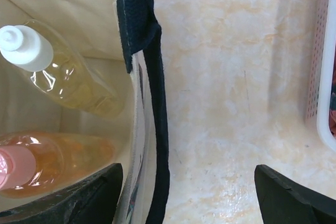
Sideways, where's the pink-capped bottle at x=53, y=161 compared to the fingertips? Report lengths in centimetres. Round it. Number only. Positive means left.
+11
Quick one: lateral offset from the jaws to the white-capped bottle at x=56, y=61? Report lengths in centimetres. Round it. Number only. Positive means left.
+11
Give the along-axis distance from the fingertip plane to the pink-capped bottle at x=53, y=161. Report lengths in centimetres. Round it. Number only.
3
